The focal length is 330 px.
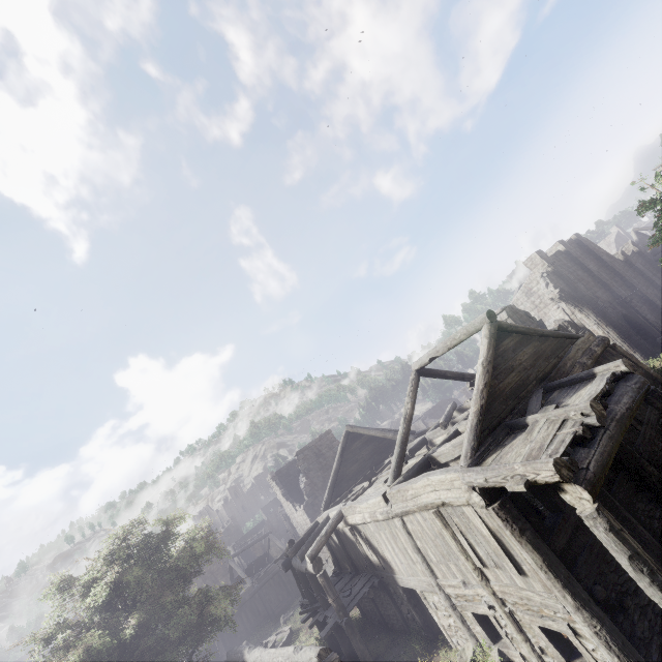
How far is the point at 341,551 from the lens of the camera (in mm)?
17422

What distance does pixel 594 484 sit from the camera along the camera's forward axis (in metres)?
6.05

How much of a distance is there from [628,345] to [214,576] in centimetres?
6297

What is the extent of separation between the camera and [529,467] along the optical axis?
6543 mm

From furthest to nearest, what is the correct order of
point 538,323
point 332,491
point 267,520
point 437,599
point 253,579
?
point 267,520, point 253,579, point 332,491, point 538,323, point 437,599

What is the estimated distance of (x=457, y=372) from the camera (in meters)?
15.8

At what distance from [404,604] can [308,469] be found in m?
16.5

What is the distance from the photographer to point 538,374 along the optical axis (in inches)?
426

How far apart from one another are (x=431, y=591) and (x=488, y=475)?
668 centimetres

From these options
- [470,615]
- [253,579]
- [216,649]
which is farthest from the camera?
[253,579]

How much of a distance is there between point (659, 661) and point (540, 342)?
8022mm

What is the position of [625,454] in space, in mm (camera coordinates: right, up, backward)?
(8279, -3478, -9312)

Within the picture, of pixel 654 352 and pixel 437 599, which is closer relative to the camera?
pixel 437 599

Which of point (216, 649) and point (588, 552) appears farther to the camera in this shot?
point (216, 649)

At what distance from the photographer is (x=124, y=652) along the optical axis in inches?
580

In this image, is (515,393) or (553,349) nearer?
(515,393)

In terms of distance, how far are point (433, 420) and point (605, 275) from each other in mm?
24346

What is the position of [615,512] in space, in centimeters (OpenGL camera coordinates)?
(692, -441, -804)

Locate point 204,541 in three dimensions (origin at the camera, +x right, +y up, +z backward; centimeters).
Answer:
(-709, -1178, -1853)

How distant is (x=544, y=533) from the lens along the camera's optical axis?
7543mm

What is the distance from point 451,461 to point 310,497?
19478 mm

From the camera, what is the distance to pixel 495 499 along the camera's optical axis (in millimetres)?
7688

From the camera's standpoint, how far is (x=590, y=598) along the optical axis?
677cm
